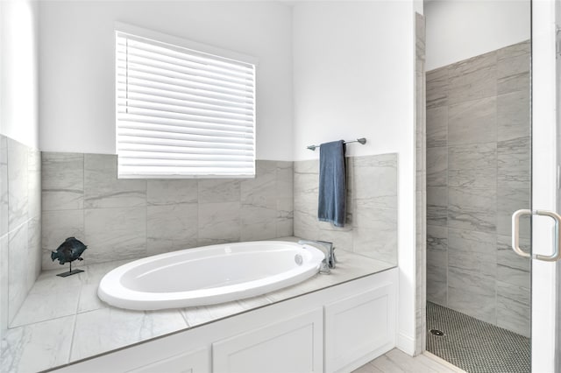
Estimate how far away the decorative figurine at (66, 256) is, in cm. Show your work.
Edges: (69, 237), (69, 276)
True size ≈ 24.4 cm
Size in pixels = 276 - 237 = 39 px
Focal length ≈ 290 px
Distance from the camera = focal length · true size / size in pixels = 290 · 24.4 / 39 = 181.4 cm
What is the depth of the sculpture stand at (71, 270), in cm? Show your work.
Edges: (56, 276), (81, 269)
True size ≈ 16.4 cm
Size in pixels = √((81 - 56)² + (276 - 269)²) = 26 px
Distance from the camera = focal length · true size / size in pixels = 290 · 16.4 / 26 = 182.9 cm
